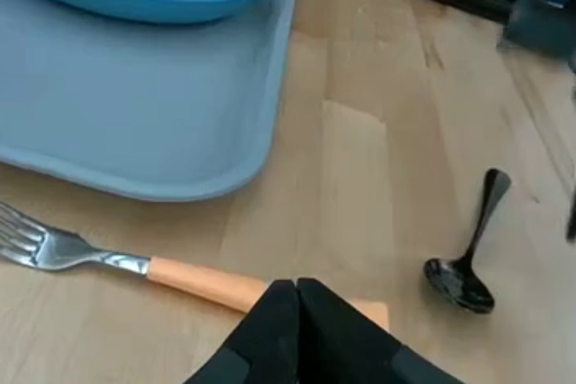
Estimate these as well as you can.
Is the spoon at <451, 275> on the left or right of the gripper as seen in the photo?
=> Right
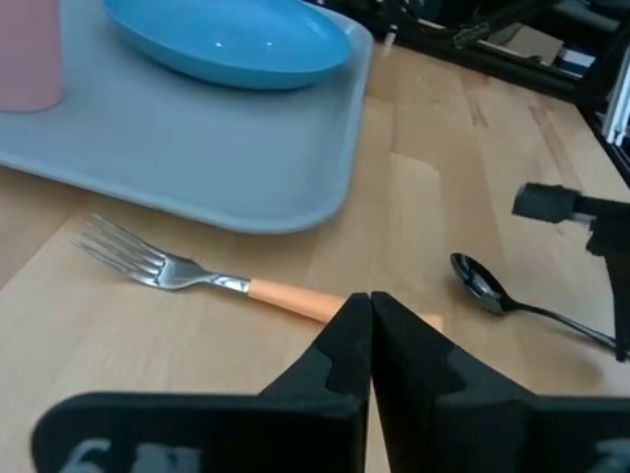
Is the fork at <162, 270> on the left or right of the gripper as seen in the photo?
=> Left
